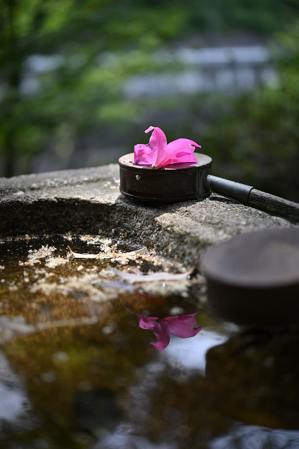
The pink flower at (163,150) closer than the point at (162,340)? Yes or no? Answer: no
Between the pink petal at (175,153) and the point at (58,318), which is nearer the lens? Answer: the point at (58,318)
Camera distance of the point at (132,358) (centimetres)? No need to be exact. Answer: approximately 42 cm
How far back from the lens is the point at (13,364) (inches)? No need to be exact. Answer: approximately 16 in
